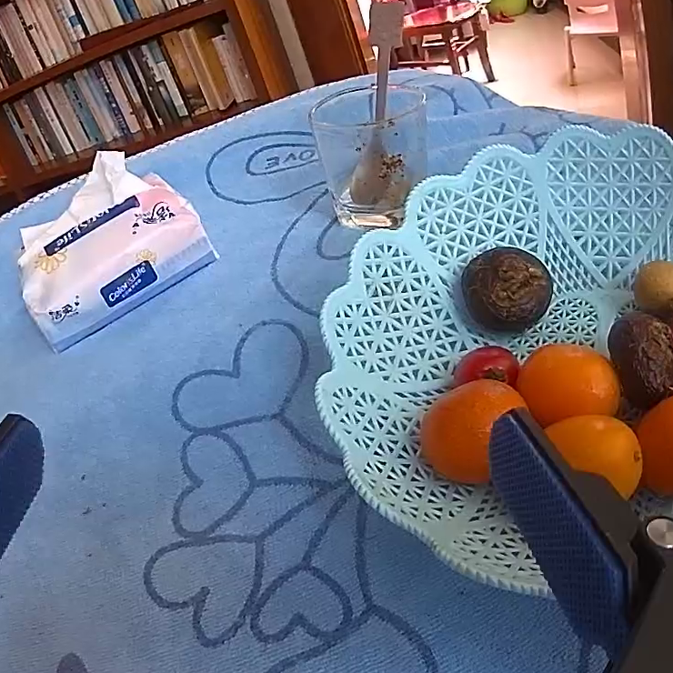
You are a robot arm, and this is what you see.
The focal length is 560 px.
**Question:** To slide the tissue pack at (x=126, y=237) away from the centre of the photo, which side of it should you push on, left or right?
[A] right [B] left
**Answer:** [A] right

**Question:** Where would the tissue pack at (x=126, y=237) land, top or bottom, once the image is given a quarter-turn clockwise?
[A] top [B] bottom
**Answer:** [A] top

